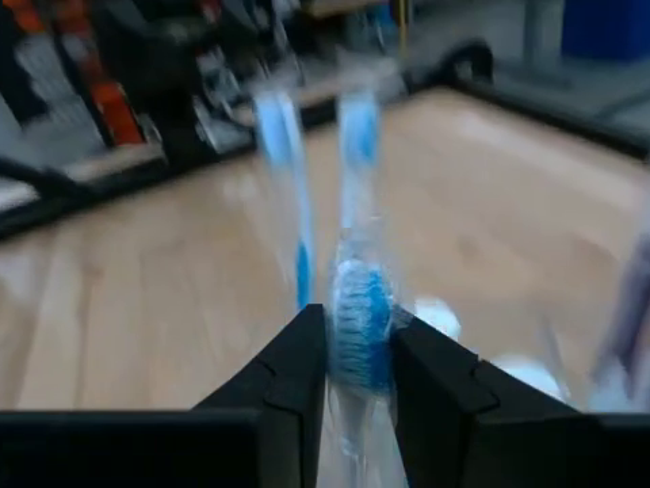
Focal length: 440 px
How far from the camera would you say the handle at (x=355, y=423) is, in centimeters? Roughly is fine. 10
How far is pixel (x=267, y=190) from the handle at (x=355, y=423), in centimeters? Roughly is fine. 40
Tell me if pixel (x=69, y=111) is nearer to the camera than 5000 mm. Yes
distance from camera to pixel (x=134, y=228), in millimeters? 470
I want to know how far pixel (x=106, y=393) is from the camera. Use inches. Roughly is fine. 11
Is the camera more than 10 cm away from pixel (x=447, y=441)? No
